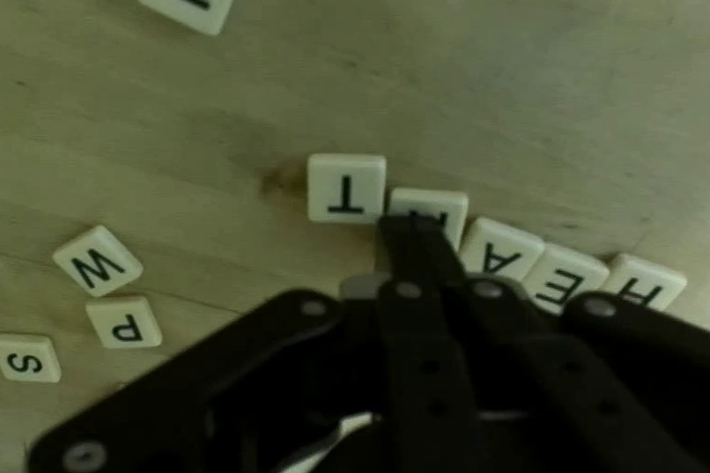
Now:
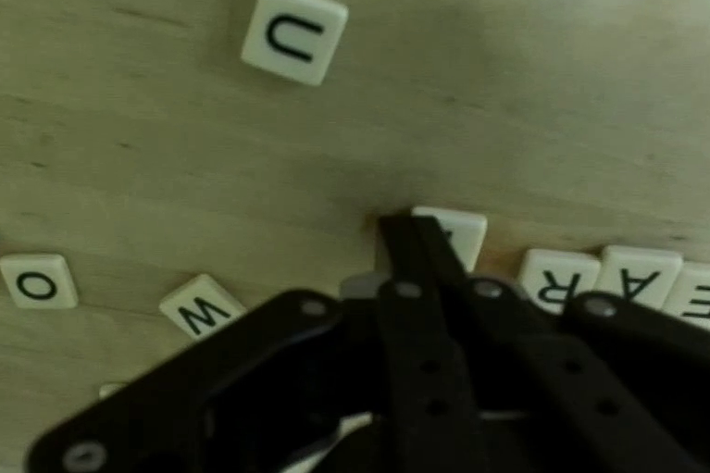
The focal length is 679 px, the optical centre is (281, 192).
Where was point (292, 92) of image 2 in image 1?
[191, 40]
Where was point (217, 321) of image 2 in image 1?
[112, 276]
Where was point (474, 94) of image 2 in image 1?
[374, 60]
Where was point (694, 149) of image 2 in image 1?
[589, 137]
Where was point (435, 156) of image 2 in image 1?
[335, 122]
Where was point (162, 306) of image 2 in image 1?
[55, 256]
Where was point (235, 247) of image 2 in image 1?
[132, 200]
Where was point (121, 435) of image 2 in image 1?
on the gripper
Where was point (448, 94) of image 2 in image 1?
[349, 58]
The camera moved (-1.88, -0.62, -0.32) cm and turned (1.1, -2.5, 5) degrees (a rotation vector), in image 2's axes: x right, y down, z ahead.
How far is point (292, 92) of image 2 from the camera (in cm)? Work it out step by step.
Match in image 1: (191, 40)
Lens distortion: small
Corrected for the turn = (191, 40) rotated by (-1.1, 2.5, -5) degrees = (209, 61)
Disparity in x = 209 - 292 = -83 px
Pixels from centre = 209 - 281 = -72 px
Depth = (focal length × move right - pixels from centre × move ahead) / disparity = (679 × (-1.88) - (-72) × (-0.32)) / (-83) = (-1276.52 - 23.04) / (-83) = -1299.56 / (-83) = 15.7 cm
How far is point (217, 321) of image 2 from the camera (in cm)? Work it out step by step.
Match in image 1: (112, 276)
Lens distortion: small
Corrected for the turn = (112, 276) rotated by (-1.1, 2.5, -5) degrees = (151, 301)
Disparity in x = 151 - 217 = -66 px
Pixels from centre = 151 - 281 = -130 px
Depth = (focal length × move right - pixels from centre × move ahead) / disparity = (679 × (-1.88) - (-130) × (-0.32)) / (-66) = (-1276.52 - 41.6) / (-66) = -1318.12 / (-66) = 20.0 cm
